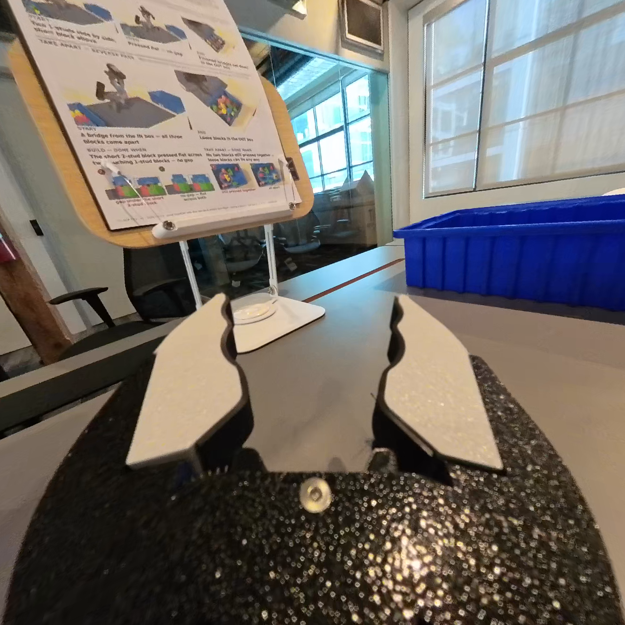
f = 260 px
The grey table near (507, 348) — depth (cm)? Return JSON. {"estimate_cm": 26.7}
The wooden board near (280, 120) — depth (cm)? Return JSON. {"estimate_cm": 44.9}
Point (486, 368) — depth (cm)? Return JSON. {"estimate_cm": 8.3}
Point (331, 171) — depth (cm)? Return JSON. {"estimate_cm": 494.5}
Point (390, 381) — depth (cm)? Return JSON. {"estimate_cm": 7.9}
